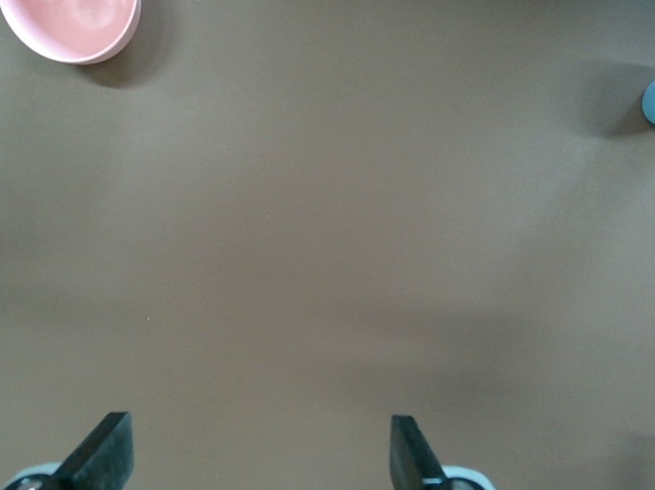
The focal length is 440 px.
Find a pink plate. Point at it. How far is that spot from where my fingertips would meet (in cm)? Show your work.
Where the fingertips would meet: at (265, 425), depth ≈ 16.4 cm
Pink plate: at (68, 26), depth ≈ 45.9 cm
Ahead = object depth − fingertip depth = 45.9 − 16.4 = 29.5 cm
Right of the fingertips ≈ -22.8 cm
Down from the fingertips ≈ -31.3 cm
Straight-line distance = √(ahead² + right² + down²) = √(29.5² + (-22.8)² + (-31.3)²) = 48.7 cm
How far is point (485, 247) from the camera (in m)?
0.501
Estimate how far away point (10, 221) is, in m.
0.507
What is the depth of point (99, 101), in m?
0.483
